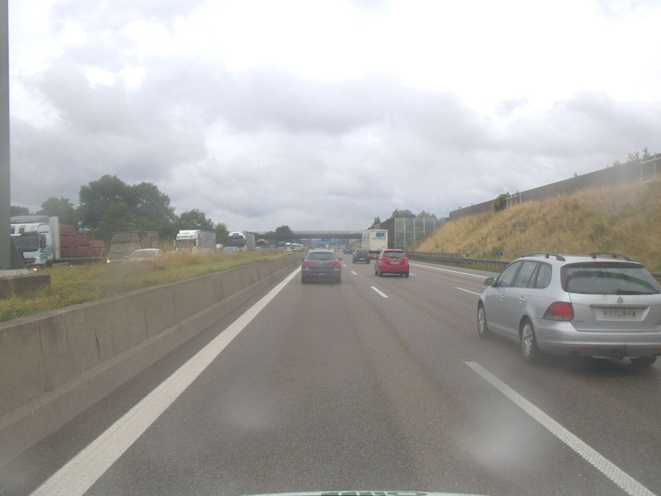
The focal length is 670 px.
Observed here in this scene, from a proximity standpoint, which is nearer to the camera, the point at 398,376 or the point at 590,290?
the point at 590,290

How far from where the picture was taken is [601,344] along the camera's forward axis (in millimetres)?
7118

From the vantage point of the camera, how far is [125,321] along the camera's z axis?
25.8 feet

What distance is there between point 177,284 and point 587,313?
6336 mm

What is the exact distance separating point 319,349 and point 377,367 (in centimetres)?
171

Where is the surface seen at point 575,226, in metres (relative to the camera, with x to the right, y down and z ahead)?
(19.32, -1.59, 52.41)

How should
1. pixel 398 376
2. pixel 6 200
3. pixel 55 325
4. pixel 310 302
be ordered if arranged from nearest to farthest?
pixel 55 325 < pixel 398 376 < pixel 6 200 < pixel 310 302

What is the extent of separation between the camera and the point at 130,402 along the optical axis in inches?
262

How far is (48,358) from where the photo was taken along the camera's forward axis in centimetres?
561

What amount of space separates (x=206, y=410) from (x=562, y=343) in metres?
4.29

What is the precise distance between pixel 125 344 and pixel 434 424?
12.6 feet

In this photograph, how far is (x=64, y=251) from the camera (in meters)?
42.0

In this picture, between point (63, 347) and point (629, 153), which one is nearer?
point (63, 347)

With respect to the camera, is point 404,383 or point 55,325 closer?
point 55,325

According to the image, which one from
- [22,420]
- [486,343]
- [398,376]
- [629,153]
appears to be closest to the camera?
[22,420]

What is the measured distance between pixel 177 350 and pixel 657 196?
4192 centimetres

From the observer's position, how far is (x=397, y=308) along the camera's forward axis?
1711 cm

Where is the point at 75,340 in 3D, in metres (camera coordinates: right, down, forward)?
(-2.41, 0.83, 6.34)

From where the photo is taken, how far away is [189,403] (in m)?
6.51

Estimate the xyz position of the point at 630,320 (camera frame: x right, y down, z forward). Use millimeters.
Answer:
(3183, 729, 7049)

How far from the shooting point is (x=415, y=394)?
706cm

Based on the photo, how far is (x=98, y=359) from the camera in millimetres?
6801

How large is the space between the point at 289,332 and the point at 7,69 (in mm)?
6051
